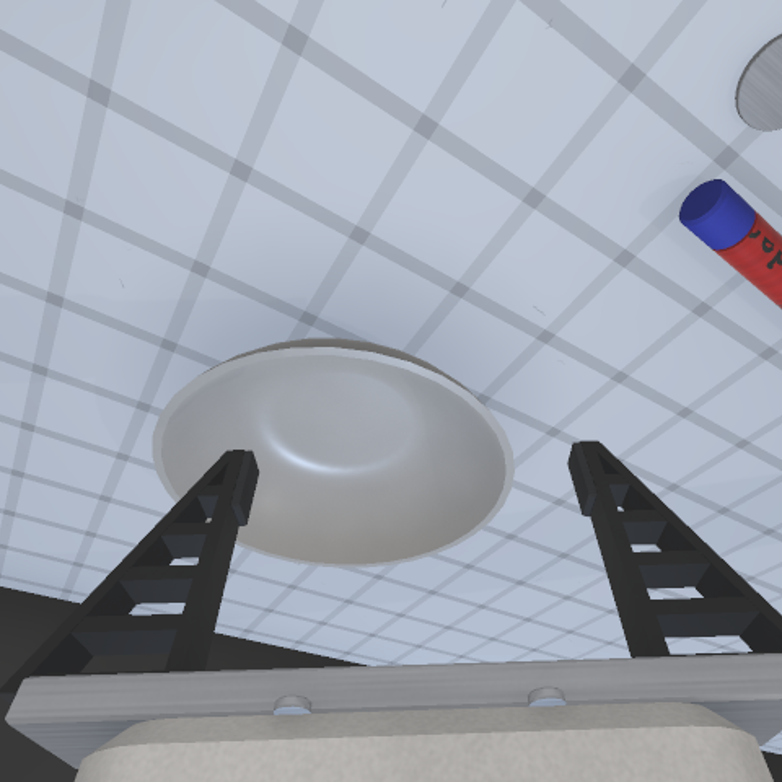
Query: Is the closest approach of the TCP's axis to the spot at pixel (x=382, y=300) within 3 cm?
A) Yes
B) No
Result: A)
Query: I want to know the distance between the gripper fingertips and the spot at pixel (x=527, y=44).
A) 20.4 cm
B) 40.9 cm
C) 10.2 cm
D) 82.1 cm
Result: C)
Query: Which is in closer range of the fingertips, the bowl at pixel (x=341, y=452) or the spot at pixel (x=478, y=241)?
A) the spot at pixel (x=478, y=241)
B) the bowl
Result: A)
